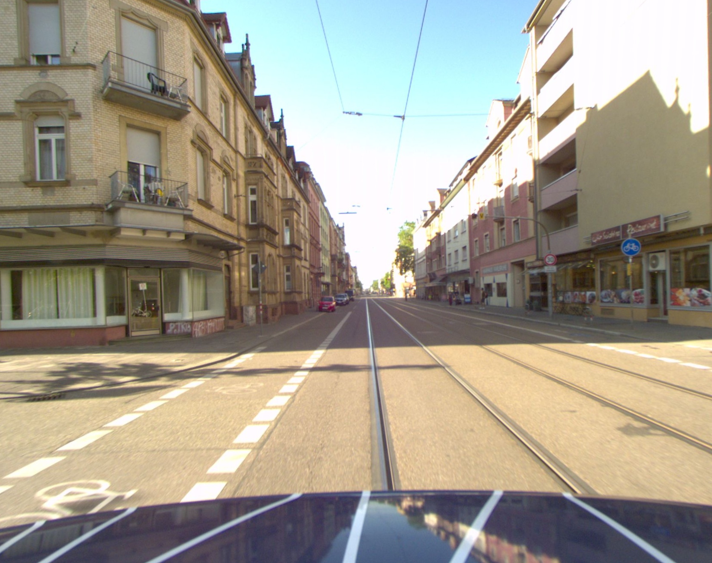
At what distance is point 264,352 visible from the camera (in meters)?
11.9

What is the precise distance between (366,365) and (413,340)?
471 centimetres

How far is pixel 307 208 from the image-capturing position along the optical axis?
149 ft

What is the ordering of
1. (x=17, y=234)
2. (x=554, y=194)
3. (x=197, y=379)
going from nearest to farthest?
(x=197, y=379), (x=17, y=234), (x=554, y=194)

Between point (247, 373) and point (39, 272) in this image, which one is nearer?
point (247, 373)

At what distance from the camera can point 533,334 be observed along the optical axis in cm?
1385

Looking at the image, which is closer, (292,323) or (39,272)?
(39,272)

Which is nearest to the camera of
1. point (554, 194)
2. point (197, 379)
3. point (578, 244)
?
point (197, 379)

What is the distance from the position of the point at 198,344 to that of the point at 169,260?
317 cm

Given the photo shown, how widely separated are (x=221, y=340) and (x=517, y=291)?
23.1 meters

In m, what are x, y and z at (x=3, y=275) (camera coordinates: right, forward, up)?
(-11.56, 13.21, 0.17)

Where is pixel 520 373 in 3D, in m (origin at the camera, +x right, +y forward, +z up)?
(3.25, 7.51, -1.81)

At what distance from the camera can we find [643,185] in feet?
47.3

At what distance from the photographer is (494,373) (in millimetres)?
7590

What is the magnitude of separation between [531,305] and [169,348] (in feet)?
73.5

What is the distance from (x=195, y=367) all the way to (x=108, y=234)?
6334 mm

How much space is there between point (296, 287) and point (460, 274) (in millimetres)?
23149

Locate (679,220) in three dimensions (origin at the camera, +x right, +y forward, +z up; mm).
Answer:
(10767, 12739, 2019)

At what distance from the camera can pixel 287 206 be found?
31.3 meters

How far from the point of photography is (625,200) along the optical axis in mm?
15470

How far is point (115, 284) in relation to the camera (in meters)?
18.1

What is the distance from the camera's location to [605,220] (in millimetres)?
16814

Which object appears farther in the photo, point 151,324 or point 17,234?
point 151,324
